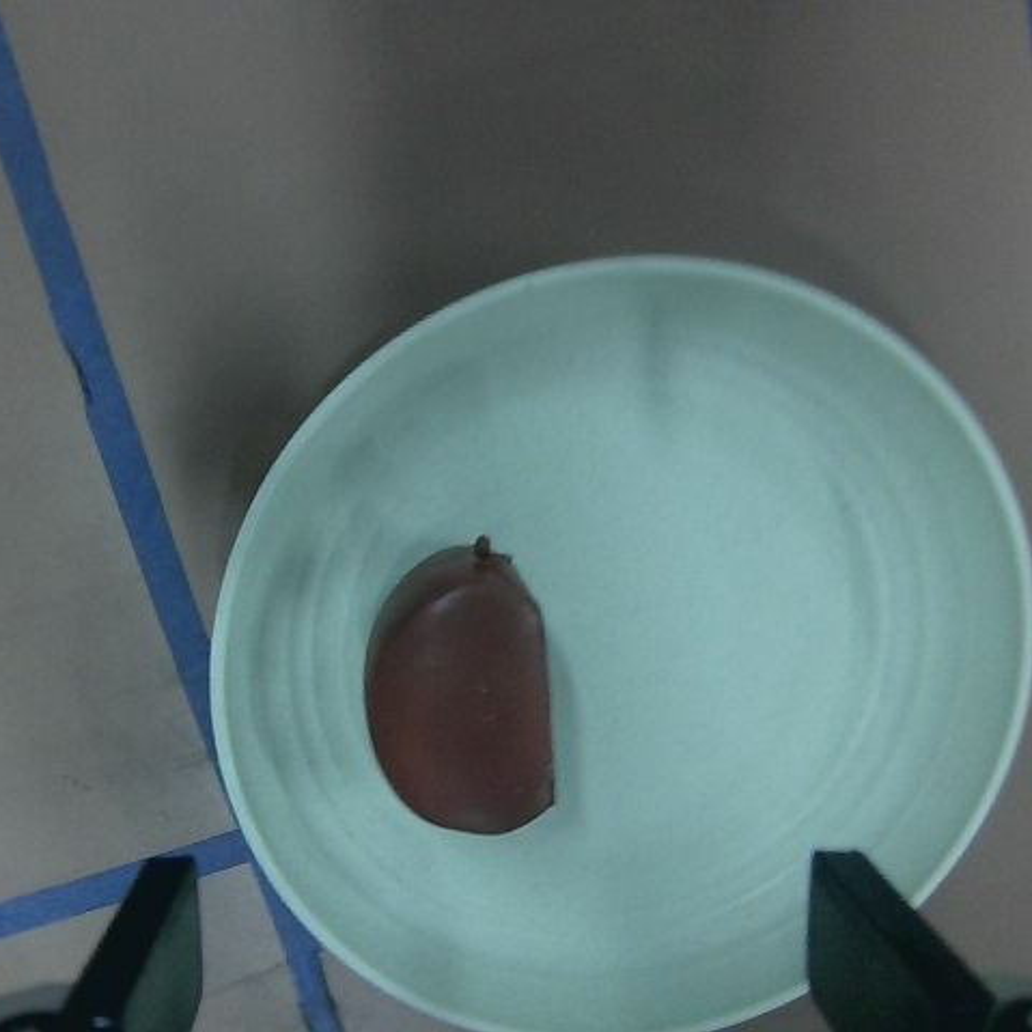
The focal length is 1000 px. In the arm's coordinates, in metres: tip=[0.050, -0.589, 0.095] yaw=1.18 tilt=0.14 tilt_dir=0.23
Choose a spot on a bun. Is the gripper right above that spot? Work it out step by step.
Bun: pixel (468, 694)
Where the gripper would land: (455, 731)
Offset right in the picture ~ 0.003 m
Offset up in the picture ~ 0.008 m
Picture right, in the arm's axes = (cos(yaw), sin(yaw)) = (cos(1.18), sin(1.18)) = (0.381, 0.925)
Picture up, in the arm's axes = (-sin(yaw), cos(yaw)) = (-0.925, 0.381)
Move = offset right * picture right + offset up * picture up = 0.003 * (0.381, 0.925) + 0.008 * (-0.925, 0.381) = (-0.006, 0.006) m
Goal = tip + move = (0.050, -0.589) + (-0.006, 0.006) = (0.044, -0.583) m
Length of the move = sqrt((-0.006)**2 + 0.006**2) = 0.008 m
Lined up (within 0.02 m)? 0.008 < 0.02, so yes
